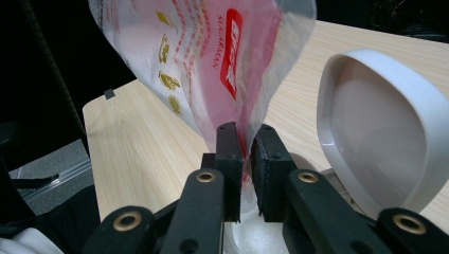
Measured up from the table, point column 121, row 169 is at 0.00 meters.
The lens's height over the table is 0.24 meters.
